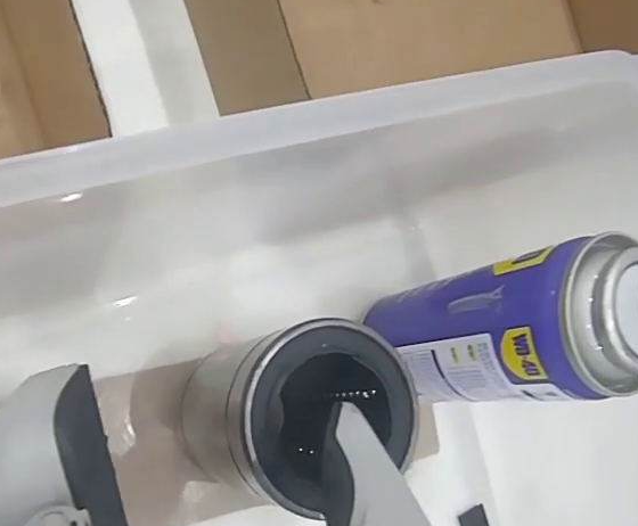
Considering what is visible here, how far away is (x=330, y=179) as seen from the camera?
15.5 cm

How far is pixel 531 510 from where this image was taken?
0.842 ft

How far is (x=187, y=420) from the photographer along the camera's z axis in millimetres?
175

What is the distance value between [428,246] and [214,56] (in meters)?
0.116

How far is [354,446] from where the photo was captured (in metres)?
0.110

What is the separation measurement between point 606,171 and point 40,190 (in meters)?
0.167

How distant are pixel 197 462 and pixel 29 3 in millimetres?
152

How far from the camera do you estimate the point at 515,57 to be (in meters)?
0.303

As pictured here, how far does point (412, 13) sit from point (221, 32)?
4.35 inches

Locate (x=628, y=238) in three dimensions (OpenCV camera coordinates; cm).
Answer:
(7.9, -0.5, 16.1)

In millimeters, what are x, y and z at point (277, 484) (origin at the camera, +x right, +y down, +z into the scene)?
(-9, 53, 127)

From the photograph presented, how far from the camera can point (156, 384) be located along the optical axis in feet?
0.609

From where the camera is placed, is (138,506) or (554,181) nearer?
(138,506)

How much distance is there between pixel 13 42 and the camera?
188mm

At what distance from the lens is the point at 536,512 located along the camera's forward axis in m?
0.258

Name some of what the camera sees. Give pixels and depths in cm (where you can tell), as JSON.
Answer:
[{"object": "clear plastic bin", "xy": [367, 120]}, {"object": "purple spray can", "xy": [498, 338], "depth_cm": 16.3}, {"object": "small black square", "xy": [475, 524], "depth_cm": 24.0}]

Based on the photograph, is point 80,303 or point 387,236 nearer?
point 80,303

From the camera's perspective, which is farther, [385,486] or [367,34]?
[367,34]
